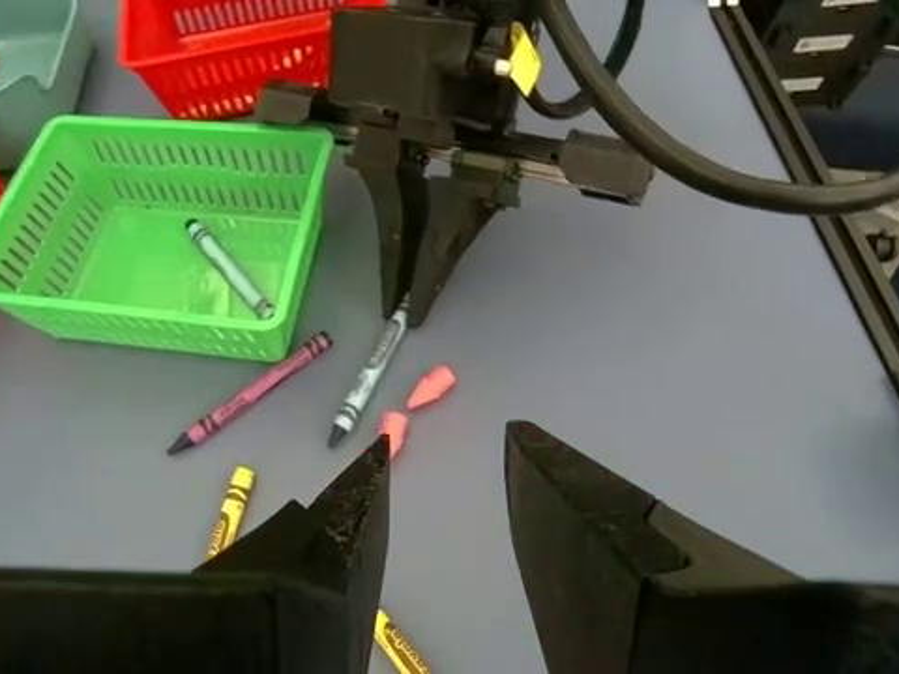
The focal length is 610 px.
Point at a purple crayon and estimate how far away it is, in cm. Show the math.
Pixel: (251, 394)
Endpoints: (169, 454), (329, 337)
Span in the image = √((329 - 169)² + (454 - 337)²) = 198 px
True span ≈ 9.1 cm
Distance from the camera = focal length · true span / span in the image = 610 · 9.1 / 198 = 28.0 cm
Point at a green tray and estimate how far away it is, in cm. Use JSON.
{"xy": [85, 261], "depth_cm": 33.0}
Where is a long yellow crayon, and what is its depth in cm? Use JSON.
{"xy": [240, 489], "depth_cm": 25.9}
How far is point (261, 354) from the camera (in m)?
0.278
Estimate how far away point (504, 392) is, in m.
0.281
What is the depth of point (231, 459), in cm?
27.5
